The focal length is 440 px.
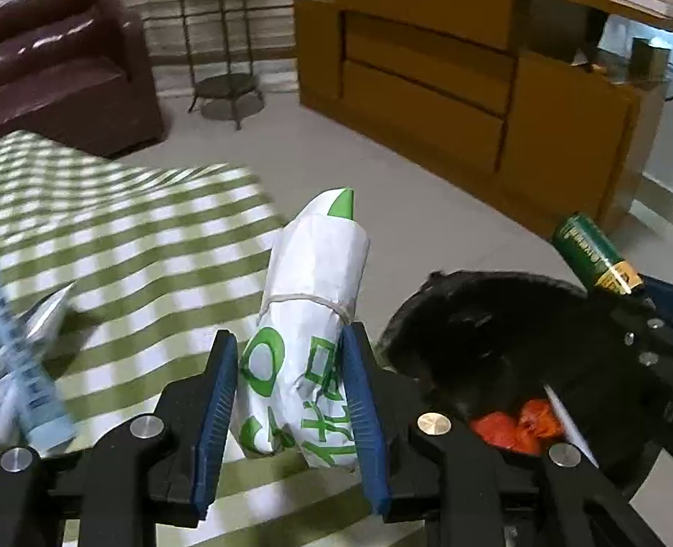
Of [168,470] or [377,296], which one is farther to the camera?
[377,296]

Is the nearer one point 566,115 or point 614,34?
point 566,115

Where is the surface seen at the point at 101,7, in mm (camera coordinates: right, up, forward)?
(-993, 1136, 1439)

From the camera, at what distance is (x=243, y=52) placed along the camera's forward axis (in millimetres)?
1777

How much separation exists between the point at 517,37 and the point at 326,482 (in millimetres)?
1090

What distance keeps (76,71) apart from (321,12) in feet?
3.34

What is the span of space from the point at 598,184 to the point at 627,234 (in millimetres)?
390

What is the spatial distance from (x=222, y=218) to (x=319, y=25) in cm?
146.0

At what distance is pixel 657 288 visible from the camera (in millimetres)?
160

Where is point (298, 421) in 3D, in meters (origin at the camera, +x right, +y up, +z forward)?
(-0.009, -0.036, 0.103)

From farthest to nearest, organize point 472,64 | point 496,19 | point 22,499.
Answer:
point 472,64 → point 496,19 → point 22,499

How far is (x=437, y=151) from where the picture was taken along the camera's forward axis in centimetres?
134.5

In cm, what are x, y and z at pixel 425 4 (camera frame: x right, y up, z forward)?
(26.6, 72.7, 103.3)

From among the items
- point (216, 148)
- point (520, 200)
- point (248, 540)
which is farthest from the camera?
point (216, 148)

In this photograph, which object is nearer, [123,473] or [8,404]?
[123,473]

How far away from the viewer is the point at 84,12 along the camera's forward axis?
1508 millimetres

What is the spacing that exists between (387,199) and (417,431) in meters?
1.28

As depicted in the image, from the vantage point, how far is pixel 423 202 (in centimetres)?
130.9

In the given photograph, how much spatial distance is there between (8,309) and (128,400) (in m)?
0.07

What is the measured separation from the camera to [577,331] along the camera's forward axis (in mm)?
334

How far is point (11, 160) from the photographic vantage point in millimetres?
396

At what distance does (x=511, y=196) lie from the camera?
3.889 ft

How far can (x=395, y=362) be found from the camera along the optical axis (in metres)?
0.32
